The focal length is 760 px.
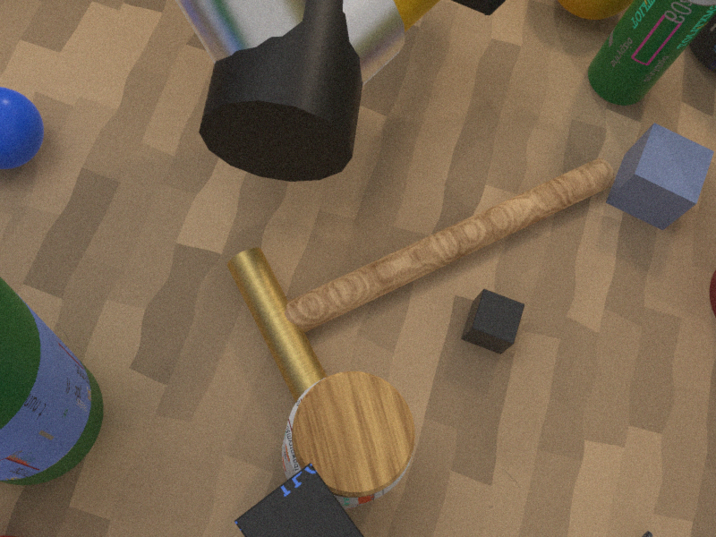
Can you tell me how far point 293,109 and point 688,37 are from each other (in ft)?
1.036

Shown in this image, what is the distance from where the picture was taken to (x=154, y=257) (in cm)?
54.0

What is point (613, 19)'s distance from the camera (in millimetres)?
667

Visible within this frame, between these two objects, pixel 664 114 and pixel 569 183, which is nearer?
pixel 569 183

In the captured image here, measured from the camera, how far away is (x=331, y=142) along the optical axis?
1.459 ft

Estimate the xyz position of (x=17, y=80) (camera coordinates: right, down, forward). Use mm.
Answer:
(-259, -143, 574)

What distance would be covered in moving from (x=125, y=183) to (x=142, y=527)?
0.794 feet

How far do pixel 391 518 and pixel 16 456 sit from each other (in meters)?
0.236

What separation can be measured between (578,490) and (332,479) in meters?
0.208

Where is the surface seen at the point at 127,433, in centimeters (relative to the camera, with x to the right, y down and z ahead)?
(-15.1, 10.8, 49.6)

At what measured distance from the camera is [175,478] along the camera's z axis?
490 mm

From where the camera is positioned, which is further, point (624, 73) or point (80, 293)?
point (624, 73)

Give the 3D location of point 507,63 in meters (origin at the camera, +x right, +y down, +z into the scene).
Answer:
(0.126, -0.173, 0.637)

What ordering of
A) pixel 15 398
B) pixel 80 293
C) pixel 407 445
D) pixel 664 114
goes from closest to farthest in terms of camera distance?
pixel 15 398 → pixel 407 445 → pixel 80 293 → pixel 664 114

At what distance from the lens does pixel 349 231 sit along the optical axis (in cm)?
56.5

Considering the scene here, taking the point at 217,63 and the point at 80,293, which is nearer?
the point at 217,63

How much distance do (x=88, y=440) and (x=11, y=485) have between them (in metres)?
0.057

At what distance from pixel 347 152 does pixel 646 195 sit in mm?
253

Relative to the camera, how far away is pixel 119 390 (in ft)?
1.656

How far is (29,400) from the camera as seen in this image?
35.0 centimetres

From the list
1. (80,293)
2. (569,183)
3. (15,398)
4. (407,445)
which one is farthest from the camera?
(569,183)

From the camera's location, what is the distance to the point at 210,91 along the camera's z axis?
43.8cm

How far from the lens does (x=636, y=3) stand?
55.5 cm
